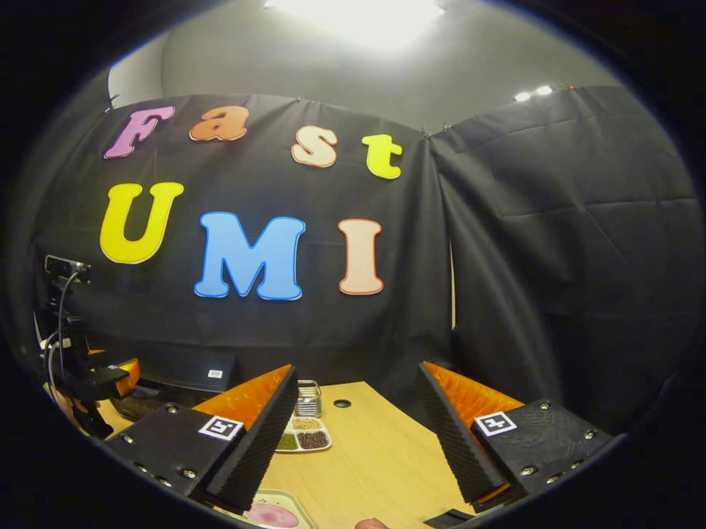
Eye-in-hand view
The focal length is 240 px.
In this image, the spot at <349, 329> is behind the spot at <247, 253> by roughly 104 mm.
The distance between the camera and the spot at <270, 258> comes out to 681 mm.
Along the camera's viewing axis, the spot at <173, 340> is 522 mm out.
